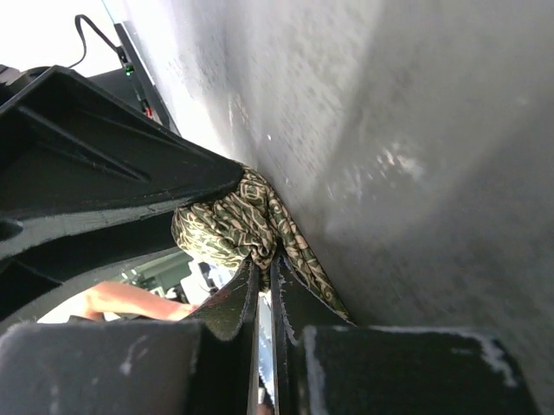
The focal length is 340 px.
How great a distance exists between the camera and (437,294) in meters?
0.07

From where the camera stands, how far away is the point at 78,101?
13.1cm

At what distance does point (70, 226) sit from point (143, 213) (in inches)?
0.94

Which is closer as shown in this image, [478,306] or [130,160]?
[478,306]

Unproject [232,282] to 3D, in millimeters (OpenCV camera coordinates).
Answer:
(-14, 22, 104)

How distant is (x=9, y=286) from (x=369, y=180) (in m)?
0.14

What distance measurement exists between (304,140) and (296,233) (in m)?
0.04

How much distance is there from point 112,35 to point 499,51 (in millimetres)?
660

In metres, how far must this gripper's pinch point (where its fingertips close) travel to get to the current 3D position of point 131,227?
0.06

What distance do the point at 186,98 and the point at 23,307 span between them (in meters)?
0.16

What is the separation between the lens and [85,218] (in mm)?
114

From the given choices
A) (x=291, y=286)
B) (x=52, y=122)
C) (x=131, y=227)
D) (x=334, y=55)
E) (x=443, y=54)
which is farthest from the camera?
(x=131, y=227)

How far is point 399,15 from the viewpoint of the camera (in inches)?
1.85

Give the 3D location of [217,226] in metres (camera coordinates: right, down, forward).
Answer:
(-0.023, 0.006, 0.131)

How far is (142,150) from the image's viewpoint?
0.426ft

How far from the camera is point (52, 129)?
0.386 ft

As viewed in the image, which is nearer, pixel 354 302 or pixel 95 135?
pixel 354 302

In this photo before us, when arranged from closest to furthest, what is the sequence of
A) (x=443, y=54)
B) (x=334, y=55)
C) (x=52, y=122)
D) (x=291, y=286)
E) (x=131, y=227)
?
(x=443, y=54), (x=334, y=55), (x=291, y=286), (x=52, y=122), (x=131, y=227)

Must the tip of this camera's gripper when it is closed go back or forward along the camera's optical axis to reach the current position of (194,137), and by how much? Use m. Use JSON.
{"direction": "forward", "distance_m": 0.126}

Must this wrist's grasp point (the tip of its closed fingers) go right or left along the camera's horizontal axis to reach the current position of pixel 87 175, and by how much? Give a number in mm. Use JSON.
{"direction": "left", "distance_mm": 63}

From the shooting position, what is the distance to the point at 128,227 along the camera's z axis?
0.15 m

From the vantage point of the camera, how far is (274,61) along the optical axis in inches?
3.49

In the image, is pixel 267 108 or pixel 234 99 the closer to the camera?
pixel 267 108

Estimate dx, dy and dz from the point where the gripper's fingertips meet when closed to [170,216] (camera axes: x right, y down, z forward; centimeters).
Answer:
(-4.6, -1.7, 0.9)

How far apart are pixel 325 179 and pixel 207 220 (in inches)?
2.31

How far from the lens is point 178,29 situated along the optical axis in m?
0.17

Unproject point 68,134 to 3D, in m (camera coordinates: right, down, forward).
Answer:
(-0.074, -0.027, 0.119)
